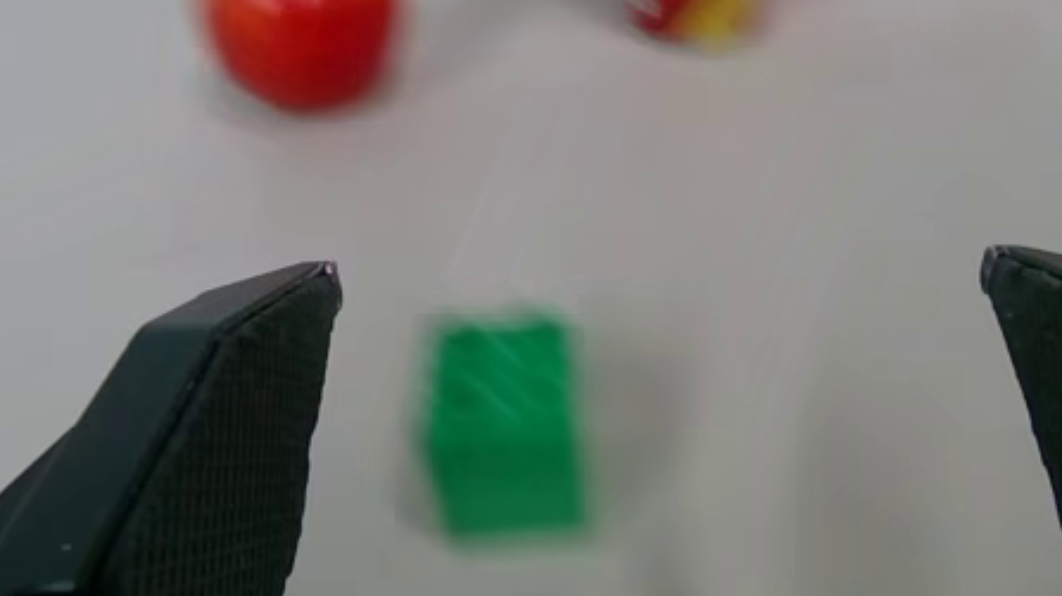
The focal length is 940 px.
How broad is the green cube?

about 3.2 centimetres

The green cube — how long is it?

about 4.9 centimetres

